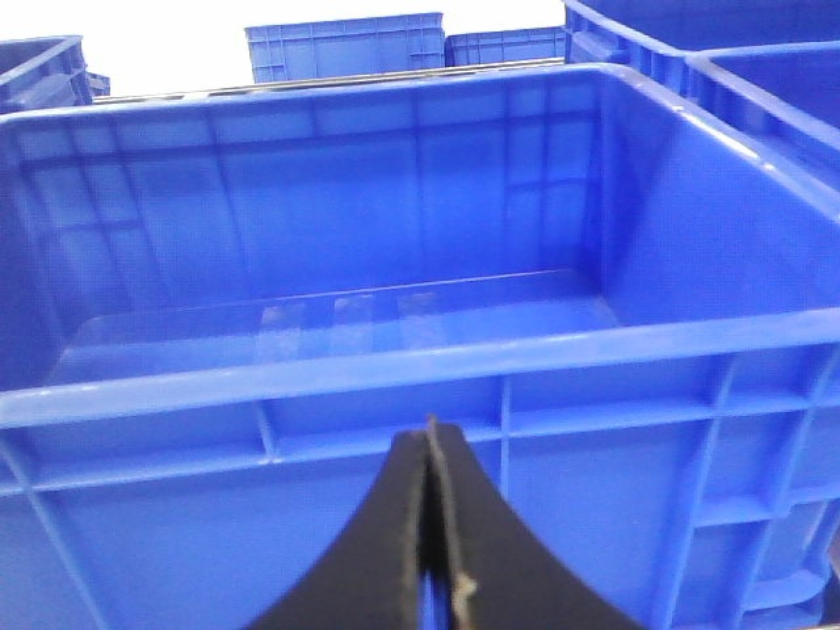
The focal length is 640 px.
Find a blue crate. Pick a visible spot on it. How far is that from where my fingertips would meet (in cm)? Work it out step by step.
Where the fingertips would meet: pixel (432, 477), depth ≈ 11.7 cm
Blue crate: pixel (395, 42), depth ≈ 141.3 cm
Forward = object depth − fingertip depth = 141.3 − 11.7 = 129.6 cm
Right of the fingertips ≈ -4.7 cm
Down from the fingertips ≈ -59.2 cm
Total distance = √(forward² + right² + down²) = √(129.6² + (-4.7)² + (-59.2)²) = 142.6 cm
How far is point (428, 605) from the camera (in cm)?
10.7
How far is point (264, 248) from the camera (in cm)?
48.6
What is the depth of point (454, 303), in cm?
49.4
